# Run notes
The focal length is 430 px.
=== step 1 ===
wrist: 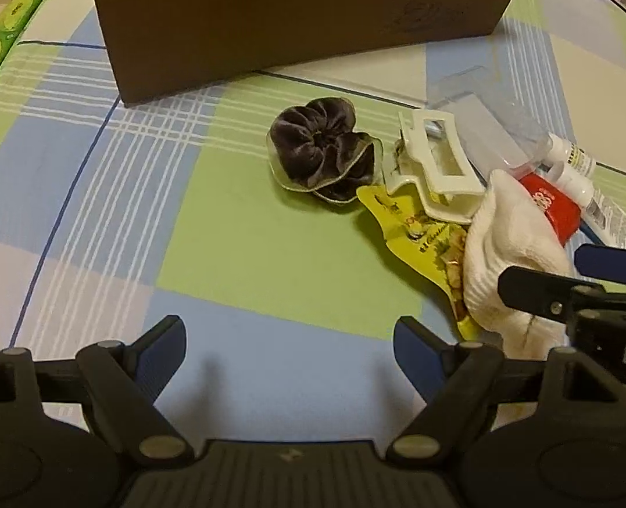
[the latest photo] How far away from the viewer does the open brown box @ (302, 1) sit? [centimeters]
Around 24.7 cm.
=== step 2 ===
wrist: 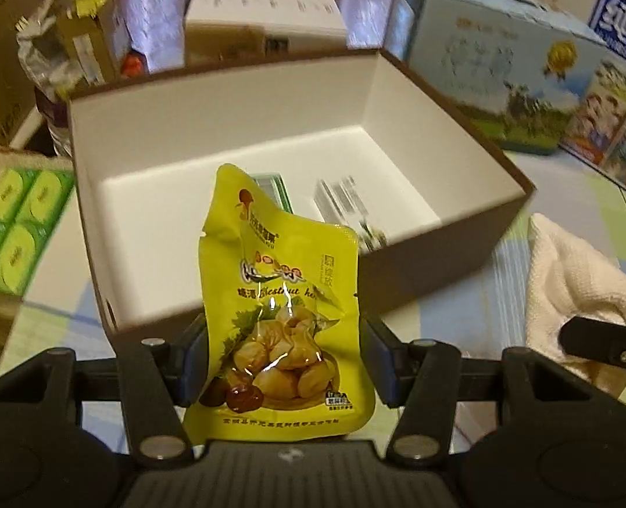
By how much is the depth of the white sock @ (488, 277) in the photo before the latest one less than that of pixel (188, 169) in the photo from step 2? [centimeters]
22.8 cm.
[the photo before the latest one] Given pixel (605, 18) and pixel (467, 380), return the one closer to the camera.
Pixel (467, 380).
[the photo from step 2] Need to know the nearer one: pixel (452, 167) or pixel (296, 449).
Pixel (296, 449).
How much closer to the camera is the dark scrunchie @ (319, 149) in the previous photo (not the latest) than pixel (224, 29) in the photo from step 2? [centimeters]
16.4 cm.
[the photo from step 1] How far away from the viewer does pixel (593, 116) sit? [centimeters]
Around 34.6 cm.
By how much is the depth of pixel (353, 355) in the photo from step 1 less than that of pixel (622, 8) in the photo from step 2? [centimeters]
18.1 cm.
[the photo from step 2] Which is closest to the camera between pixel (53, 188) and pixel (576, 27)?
Pixel (576, 27).
